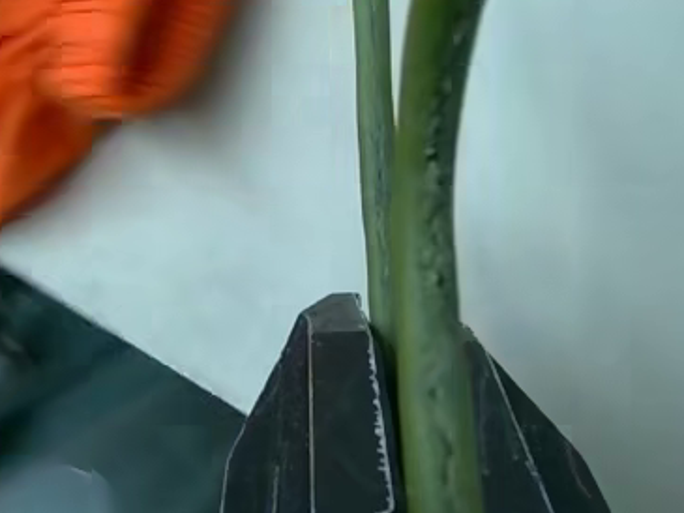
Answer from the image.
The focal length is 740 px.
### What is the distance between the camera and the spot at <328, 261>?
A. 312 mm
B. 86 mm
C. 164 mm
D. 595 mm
C. 164 mm

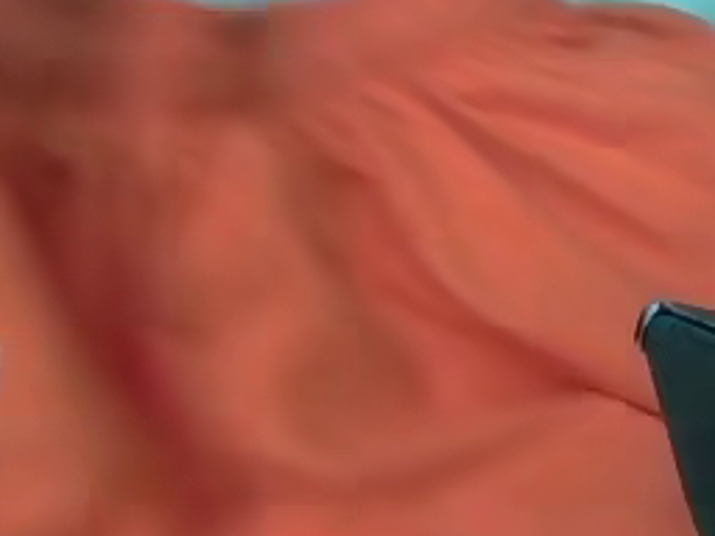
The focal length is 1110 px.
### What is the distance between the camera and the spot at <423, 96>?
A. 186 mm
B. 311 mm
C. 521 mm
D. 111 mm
B. 311 mm

